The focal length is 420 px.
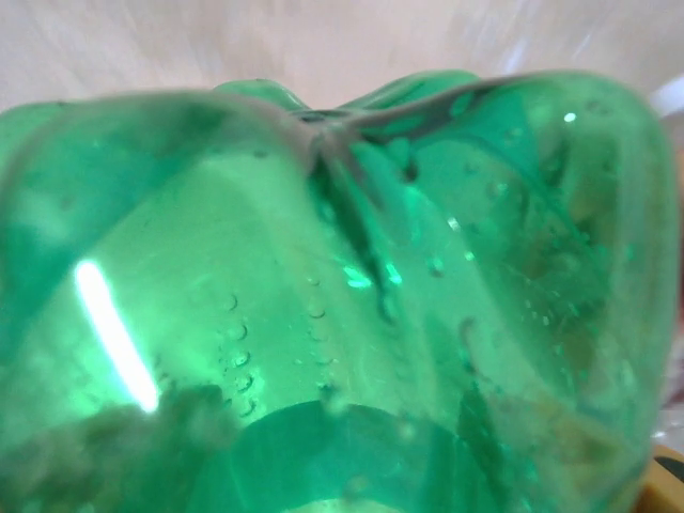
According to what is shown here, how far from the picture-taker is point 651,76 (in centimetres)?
24.6

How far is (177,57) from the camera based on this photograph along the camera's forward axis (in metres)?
0.266

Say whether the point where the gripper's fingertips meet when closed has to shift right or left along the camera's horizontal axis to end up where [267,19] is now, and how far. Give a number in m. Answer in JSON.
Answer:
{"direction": "left", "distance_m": 0.046}

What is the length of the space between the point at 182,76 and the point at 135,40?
40 mm

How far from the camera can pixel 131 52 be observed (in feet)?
0.881

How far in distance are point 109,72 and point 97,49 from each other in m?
0.017

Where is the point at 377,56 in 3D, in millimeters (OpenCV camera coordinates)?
(24, -121, 257)

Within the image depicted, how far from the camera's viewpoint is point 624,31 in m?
0.248

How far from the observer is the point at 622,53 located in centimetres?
24.7

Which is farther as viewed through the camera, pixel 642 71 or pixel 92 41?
pixel 92 41

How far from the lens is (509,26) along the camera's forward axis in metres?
0.252

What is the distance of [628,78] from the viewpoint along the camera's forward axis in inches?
9.70

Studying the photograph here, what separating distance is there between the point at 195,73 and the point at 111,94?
56 mm

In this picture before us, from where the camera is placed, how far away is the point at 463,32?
0.254m

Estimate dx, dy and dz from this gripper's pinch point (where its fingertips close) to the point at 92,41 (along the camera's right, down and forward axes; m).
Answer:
(-0.161, -0.172, 0.177)

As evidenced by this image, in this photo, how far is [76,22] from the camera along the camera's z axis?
0.271 metres

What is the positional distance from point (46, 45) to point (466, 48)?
26.9 centimetres

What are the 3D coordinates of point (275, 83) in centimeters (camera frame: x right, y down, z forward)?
(-4.0, -10.6, 26.1)

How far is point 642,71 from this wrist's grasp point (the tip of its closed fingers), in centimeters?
27.4

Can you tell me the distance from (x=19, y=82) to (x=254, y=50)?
0.517 ft

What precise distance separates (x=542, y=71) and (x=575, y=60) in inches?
0.82

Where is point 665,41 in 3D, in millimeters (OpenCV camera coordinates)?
(191, -125, 246)
